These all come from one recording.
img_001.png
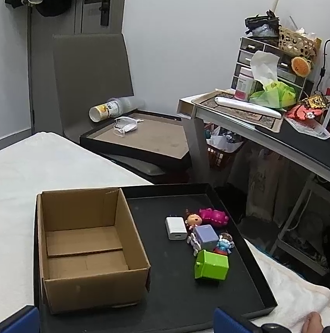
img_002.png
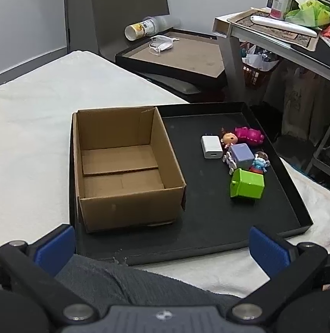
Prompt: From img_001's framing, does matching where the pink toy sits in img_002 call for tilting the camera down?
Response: Yes

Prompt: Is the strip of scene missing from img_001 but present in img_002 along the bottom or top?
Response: Bottom

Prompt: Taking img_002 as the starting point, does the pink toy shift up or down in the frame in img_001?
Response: Down

